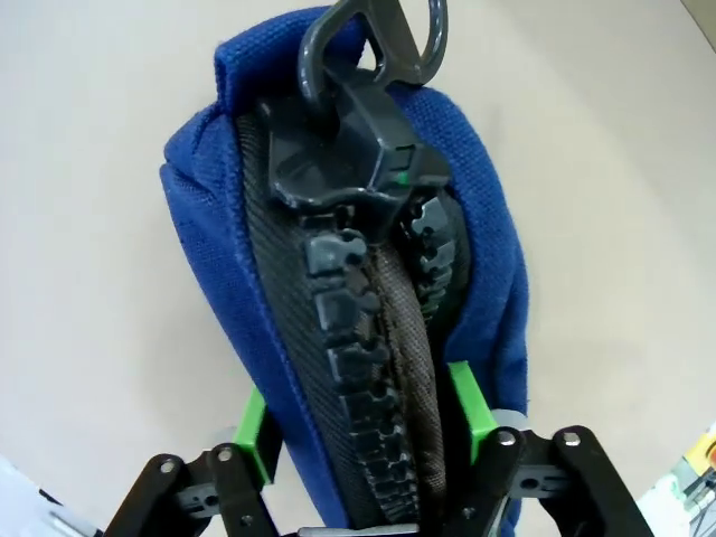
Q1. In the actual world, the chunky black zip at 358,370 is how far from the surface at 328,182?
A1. 33 mm

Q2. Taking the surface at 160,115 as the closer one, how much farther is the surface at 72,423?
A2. 40 mm

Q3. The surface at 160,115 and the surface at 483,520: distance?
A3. 168 mm

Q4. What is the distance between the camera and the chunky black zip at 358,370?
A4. 71 mm

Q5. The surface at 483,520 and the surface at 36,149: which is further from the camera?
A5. the surface at 36,149

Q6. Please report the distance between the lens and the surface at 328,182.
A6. 67 mm

